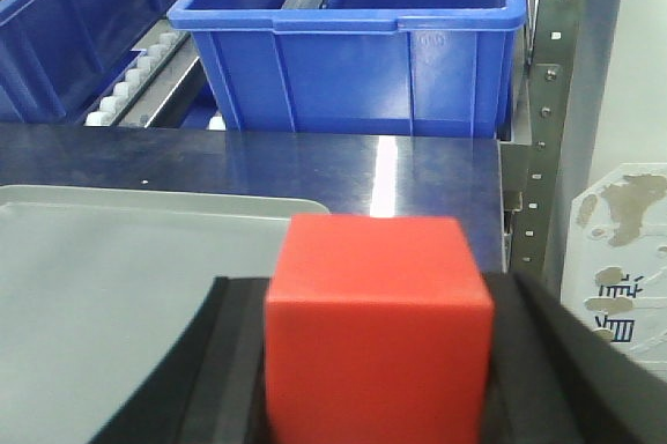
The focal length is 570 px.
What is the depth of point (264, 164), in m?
0.58
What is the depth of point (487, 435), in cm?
7.5
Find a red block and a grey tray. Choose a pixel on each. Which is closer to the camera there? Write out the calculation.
Red block: at (378, 311), depth ≈ 8.1 cm
Grey tray: at (109, 271), depth ≈ 45.3 cm
Depths: 8.1 < 45.3
Answer: red block
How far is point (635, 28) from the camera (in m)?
0.73
